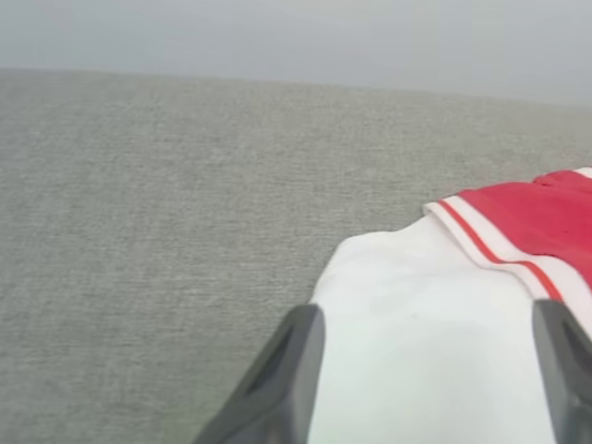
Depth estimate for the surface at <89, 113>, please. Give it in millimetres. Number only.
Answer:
325
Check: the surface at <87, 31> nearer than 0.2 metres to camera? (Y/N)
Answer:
N
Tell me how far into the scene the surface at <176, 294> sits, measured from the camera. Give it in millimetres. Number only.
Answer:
231
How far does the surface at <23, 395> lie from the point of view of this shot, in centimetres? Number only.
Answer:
20.9
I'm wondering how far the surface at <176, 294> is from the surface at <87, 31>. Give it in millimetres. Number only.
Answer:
302
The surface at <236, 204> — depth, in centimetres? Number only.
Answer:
26.5
